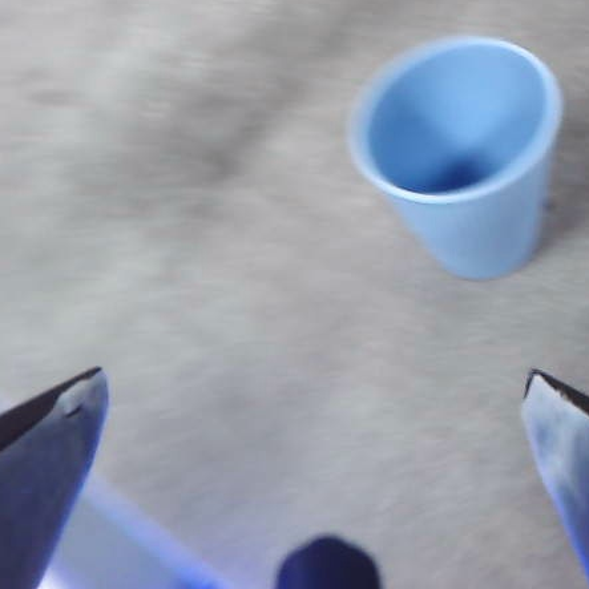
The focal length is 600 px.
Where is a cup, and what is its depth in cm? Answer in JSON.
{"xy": [455, 126], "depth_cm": 30.5}
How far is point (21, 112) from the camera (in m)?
0.558
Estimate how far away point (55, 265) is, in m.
0.452
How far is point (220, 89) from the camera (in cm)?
47.0
